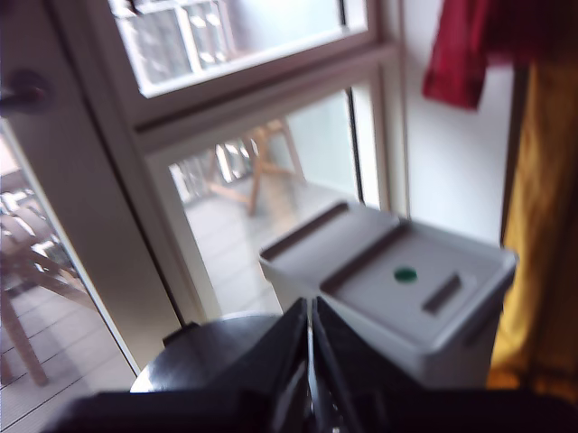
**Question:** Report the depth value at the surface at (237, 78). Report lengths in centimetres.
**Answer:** About 77.4 centimetres.

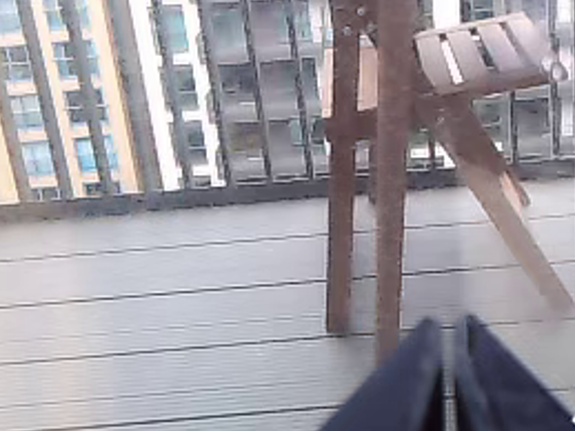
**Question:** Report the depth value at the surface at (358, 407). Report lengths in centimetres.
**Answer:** About 10.6 centimetres.

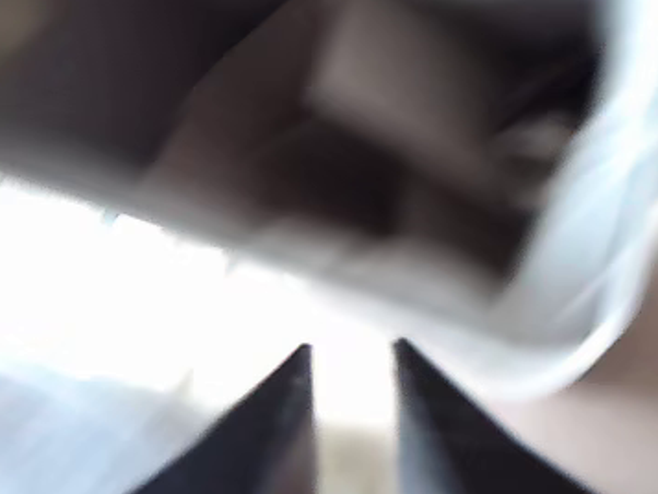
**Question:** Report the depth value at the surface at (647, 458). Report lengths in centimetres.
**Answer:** About 79.8 centimetres.

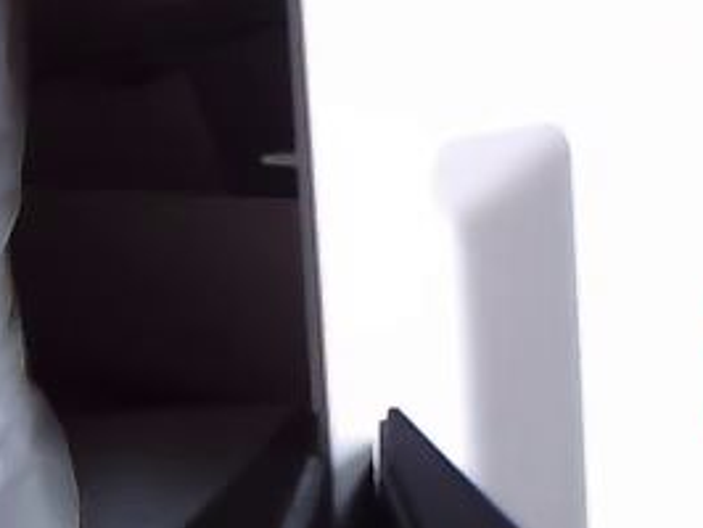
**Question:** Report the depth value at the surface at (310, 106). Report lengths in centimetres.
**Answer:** About 11.2 centimetres.

